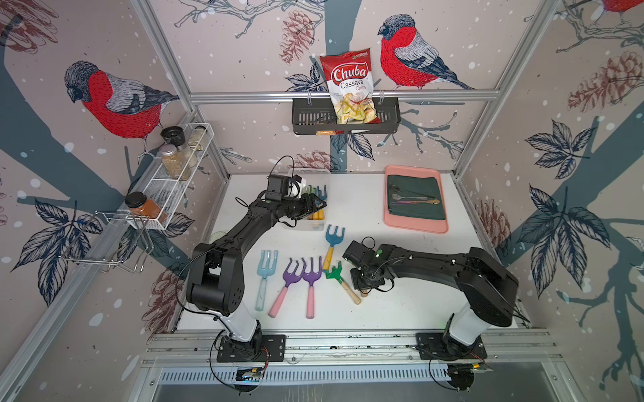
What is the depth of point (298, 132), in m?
0.931
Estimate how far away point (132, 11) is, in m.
0.712
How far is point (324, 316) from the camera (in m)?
0.803
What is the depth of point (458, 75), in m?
0.926
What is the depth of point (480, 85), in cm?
95.4
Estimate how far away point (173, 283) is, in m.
0.877
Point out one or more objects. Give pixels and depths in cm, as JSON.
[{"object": "orange spice jar", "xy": [138, 203], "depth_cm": 59.9}, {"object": "dark green cloth", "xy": [409, 196], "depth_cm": 113.6}, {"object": "black wire basket", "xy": [308, 115], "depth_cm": 96.2}, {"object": "pale spice jar", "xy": [196, 139], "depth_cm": 85.8}, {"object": "red chips bag", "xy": [349, 75], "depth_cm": 83.0}, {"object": "aluminium frame post", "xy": [169, 44], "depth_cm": 81.5}]
